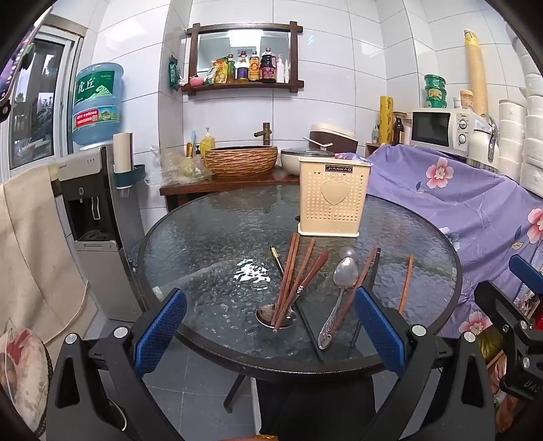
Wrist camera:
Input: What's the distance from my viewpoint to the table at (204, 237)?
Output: 43.2 centimeters.
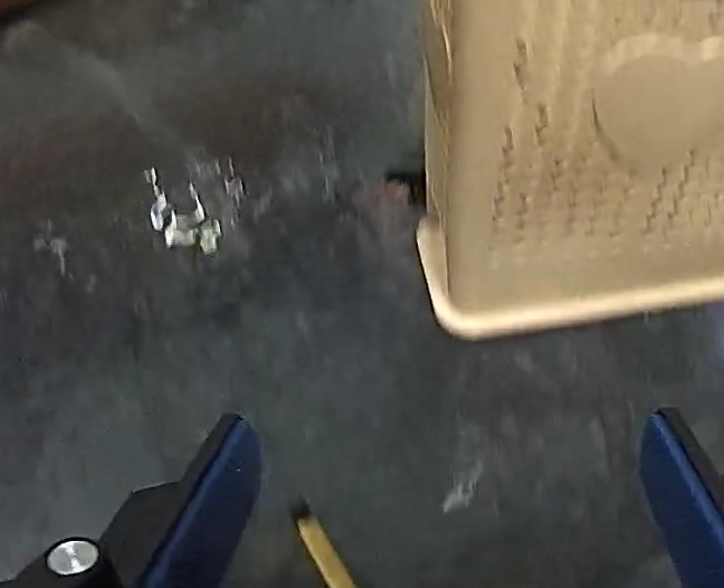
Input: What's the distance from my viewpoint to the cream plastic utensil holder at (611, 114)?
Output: 18.3 centimeters.
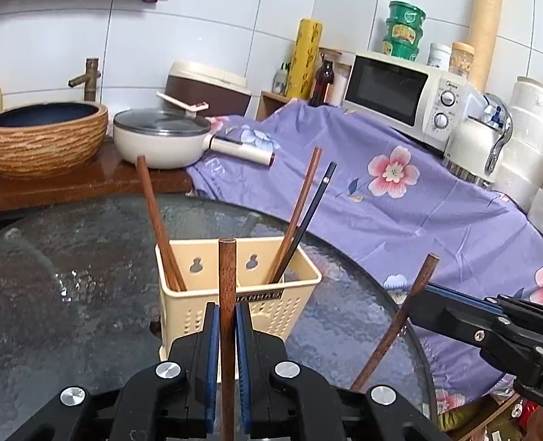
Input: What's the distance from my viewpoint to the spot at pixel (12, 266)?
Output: 36.6 centimeters.
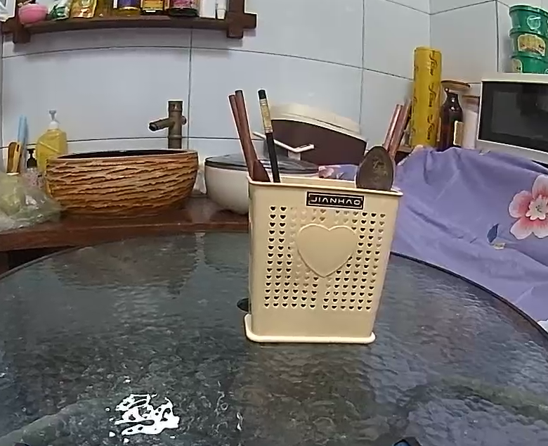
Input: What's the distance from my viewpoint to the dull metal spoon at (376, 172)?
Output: 41.7 centimeters.
